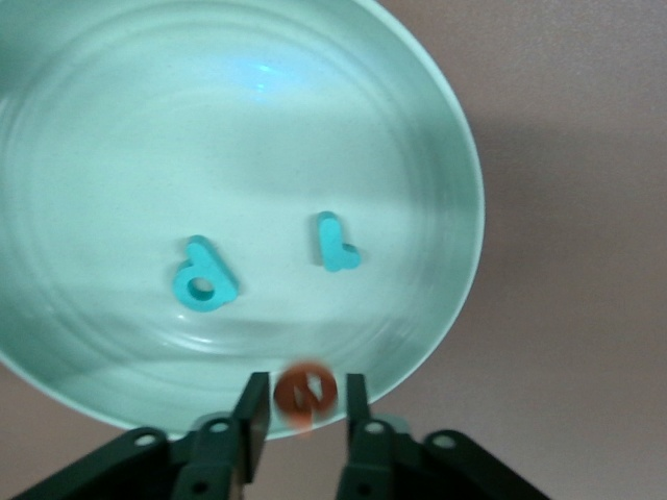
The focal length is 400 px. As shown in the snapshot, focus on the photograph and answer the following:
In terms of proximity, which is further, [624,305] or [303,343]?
[624,305]

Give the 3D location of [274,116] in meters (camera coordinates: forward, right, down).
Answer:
(0.149, -0.023, -0.050)

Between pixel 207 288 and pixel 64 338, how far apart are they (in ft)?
0.215

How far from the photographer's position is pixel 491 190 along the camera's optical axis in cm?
17.8

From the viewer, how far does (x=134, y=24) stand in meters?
0.128

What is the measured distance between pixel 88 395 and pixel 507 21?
0.764 ft

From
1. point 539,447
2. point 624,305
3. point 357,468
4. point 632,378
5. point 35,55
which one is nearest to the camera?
point 357,468

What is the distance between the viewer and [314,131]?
0.153 metres

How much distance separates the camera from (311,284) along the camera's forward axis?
184 mm

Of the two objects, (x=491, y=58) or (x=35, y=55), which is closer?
(x=35, y=55)

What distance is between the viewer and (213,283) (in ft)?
0.566

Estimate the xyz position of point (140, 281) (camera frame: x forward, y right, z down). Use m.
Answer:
(0.173, -0.085, 0.013)

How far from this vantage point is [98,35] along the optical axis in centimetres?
12.7

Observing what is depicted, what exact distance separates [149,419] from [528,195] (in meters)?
0.205

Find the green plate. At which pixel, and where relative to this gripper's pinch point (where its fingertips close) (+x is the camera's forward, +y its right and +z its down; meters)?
(115, 135), offset (-0.018, -0.070, -0.102)

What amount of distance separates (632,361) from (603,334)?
3.4cm

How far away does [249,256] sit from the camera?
175 millimetres

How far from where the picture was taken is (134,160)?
151 mm
